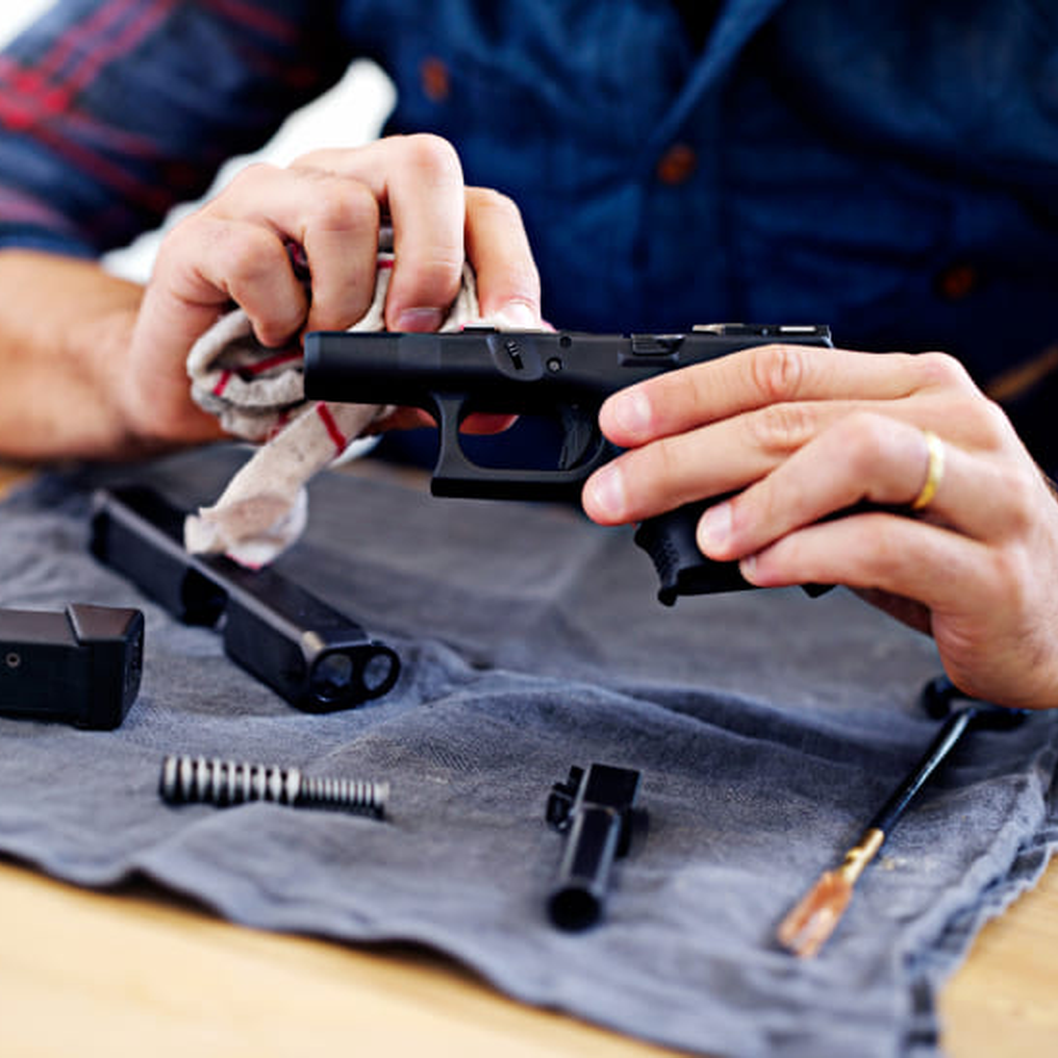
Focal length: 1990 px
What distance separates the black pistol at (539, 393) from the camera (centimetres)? ~61.0 centimetres
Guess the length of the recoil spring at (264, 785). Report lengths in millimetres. ~63 millimetres
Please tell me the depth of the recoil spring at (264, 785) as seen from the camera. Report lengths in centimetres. ~54.8 centimetres
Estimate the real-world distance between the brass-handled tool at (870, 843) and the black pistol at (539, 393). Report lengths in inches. ~6.5 inches
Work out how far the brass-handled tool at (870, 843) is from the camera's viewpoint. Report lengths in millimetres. ~563 millimetres
